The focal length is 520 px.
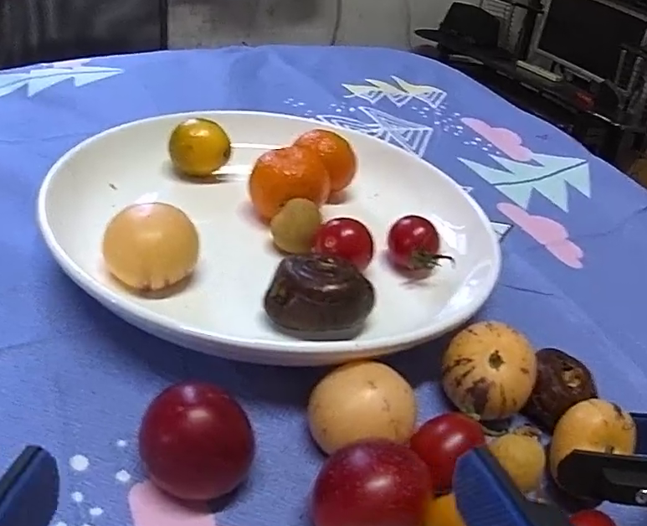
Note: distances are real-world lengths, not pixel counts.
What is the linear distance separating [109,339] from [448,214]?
21.9 cm

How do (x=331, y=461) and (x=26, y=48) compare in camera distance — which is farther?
(x=26, y=48)

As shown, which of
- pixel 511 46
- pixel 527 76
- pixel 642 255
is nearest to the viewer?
pixel 642 255

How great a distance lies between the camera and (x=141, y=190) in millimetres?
309

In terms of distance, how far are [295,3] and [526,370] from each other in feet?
4.841

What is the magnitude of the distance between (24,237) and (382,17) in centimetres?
156.7

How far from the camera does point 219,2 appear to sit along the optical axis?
131.3 cm

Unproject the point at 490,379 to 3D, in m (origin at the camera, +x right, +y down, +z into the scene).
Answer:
(0.069, 0.046, 0.199)

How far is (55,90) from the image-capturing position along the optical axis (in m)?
0.454

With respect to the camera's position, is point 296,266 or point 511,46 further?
point 511,46

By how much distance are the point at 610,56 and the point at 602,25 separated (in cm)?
11.4

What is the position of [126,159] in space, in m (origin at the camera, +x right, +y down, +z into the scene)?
(-0.128, -0.071, 0.319)

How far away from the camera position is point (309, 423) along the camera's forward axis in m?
0.185

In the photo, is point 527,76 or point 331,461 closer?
point 331,461

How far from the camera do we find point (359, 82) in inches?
22.71

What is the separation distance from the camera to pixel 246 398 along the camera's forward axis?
0.201m

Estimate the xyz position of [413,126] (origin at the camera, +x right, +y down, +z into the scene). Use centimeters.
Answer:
(9.2, -13.6, 50.0)

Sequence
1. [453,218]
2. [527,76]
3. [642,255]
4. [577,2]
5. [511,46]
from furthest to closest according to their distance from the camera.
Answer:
1. [511,46]
2. [577,2]
3. [527,76]
4. [642,255]
5. [453,218]

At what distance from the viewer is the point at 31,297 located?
221 millimetres

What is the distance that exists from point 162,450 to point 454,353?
0.125m

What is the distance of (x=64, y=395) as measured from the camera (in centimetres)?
18.2

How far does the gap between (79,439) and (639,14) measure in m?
1.831

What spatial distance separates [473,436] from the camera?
17.6cm
